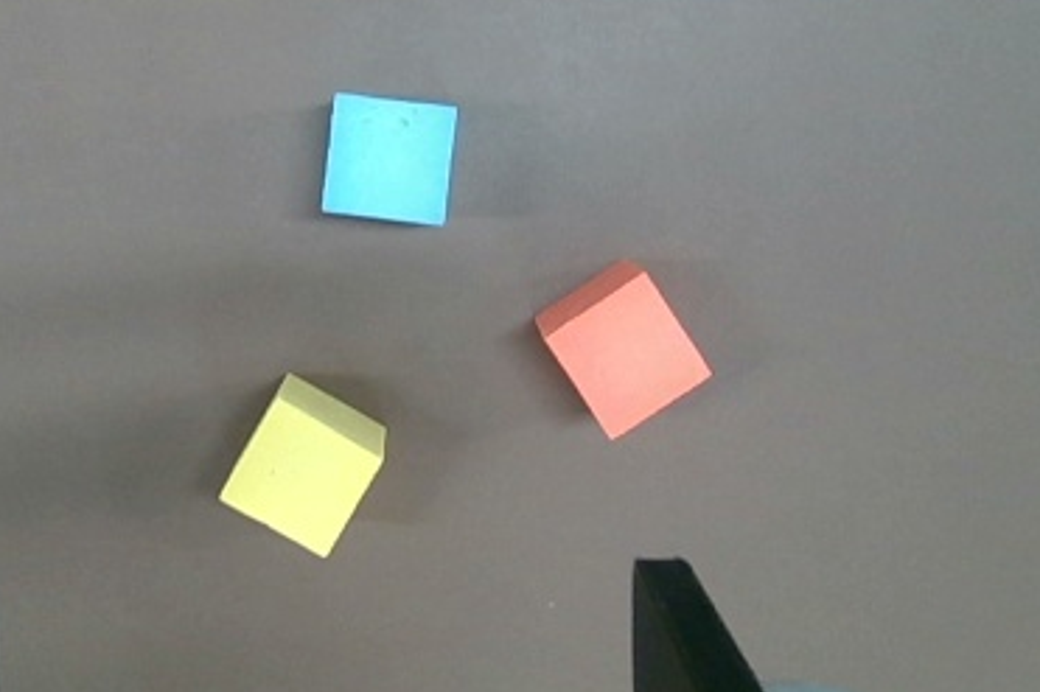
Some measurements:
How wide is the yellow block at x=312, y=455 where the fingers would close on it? 61 millimeters
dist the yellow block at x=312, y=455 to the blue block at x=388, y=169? 147 millimeters
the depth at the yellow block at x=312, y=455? 540 millimeters
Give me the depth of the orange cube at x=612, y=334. 544 millimeters
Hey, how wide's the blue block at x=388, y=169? 59 millimeters
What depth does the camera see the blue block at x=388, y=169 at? 534 millimeters
